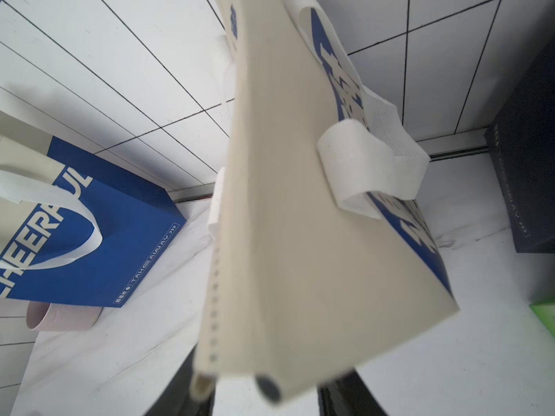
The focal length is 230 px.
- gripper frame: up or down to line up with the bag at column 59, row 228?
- down
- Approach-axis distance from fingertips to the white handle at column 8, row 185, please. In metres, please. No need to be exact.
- around 0.17 metres
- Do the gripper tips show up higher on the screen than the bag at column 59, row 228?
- no
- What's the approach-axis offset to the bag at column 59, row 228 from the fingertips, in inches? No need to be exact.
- around 8 inches
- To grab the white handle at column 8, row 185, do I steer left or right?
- left
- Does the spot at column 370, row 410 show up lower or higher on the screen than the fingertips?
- lower
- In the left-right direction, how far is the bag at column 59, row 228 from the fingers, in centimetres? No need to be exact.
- 27 centimetres left
